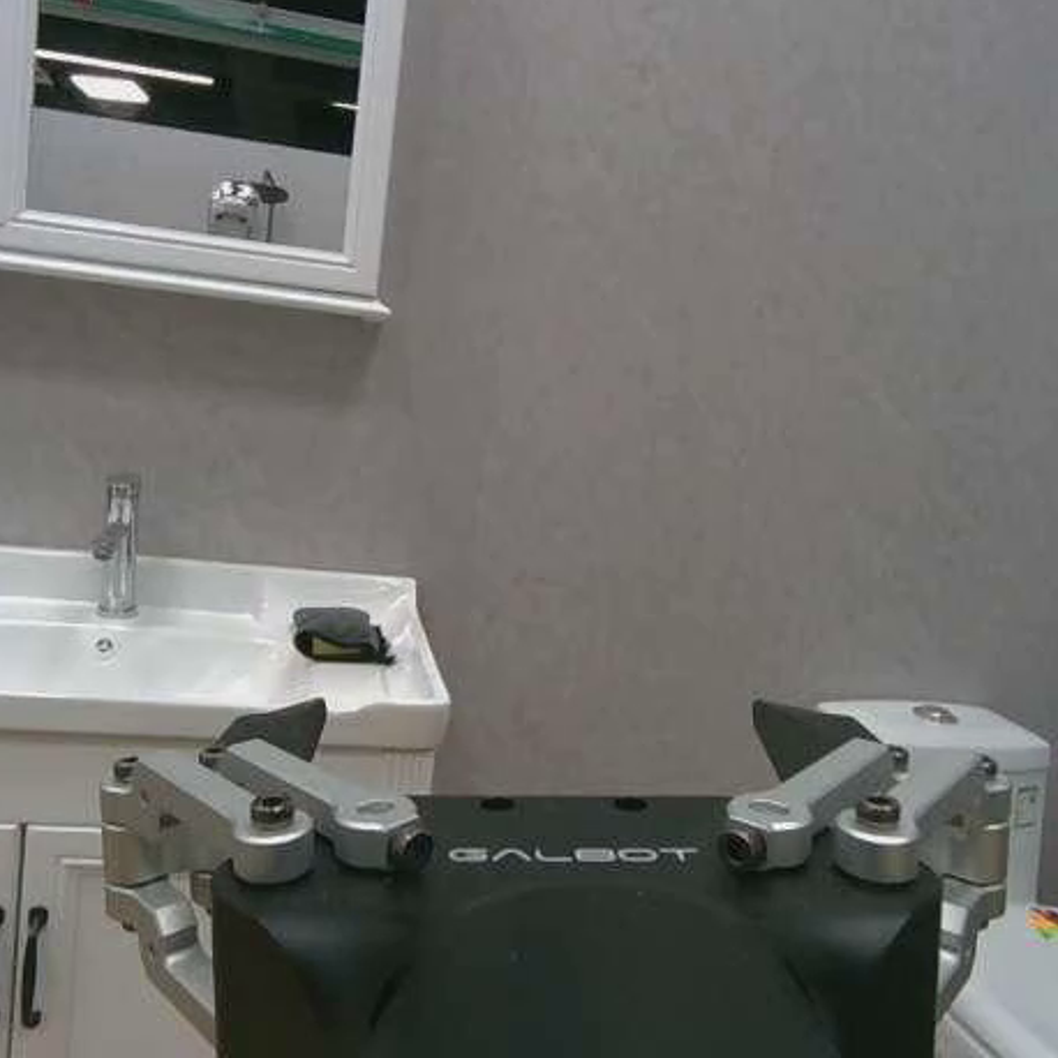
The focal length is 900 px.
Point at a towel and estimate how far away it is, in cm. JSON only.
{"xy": [338, 634], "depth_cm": 110.0}
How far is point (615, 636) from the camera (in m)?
1.374
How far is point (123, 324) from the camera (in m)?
1.192
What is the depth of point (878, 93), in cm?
130.9
